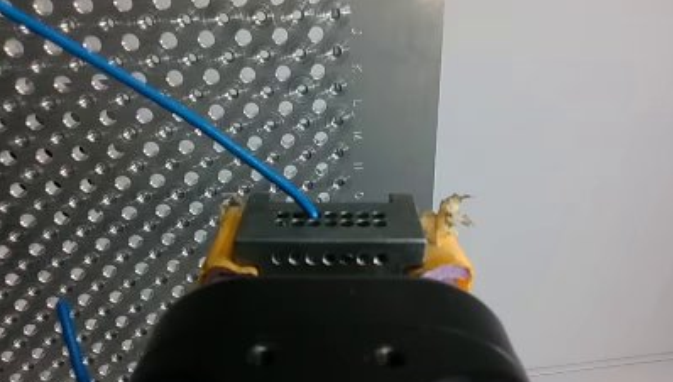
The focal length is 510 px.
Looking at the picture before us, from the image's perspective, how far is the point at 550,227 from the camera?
18.50 inches

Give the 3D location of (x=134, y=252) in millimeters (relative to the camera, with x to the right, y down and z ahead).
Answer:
(-133, 41, 333)

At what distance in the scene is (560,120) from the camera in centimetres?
42.8

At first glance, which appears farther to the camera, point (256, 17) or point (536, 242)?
point (536, 242)

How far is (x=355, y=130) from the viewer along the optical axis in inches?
12.48

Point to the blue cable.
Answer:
(141, 85)

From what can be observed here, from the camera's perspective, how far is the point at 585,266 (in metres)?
0.49

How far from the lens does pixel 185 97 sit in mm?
298

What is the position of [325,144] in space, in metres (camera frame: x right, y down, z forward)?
(-0.007, -0.029, 0.318)

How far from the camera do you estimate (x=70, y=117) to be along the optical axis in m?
0.30

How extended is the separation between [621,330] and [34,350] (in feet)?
1.77

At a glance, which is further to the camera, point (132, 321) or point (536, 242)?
point (536, 242)

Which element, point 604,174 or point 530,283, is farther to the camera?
point 530,283

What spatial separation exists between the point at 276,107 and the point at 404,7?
0.09 metres

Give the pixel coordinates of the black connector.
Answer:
(325, 230)

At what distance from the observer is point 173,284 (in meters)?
0.35

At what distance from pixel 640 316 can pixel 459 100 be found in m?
0.32

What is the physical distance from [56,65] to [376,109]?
18.2 cm

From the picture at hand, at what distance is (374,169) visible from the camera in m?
0.33
